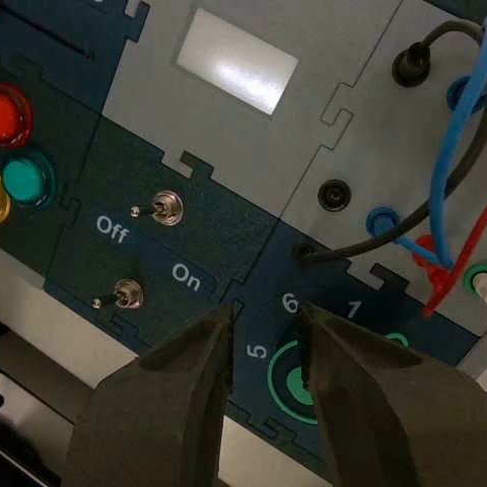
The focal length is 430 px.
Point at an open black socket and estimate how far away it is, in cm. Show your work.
Position in the image: (334, 196)
Edge pixels: (318, 195), (351, 195)
Size in pixels = 351 - 318 = 33 px
True size: about 1.4 cm
Depth = focal length * true size / size in pixels = 430 * 1.4 / 33 = 18.2 cm
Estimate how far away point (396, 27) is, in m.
0.16
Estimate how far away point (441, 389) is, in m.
0.08
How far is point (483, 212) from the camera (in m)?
0.15
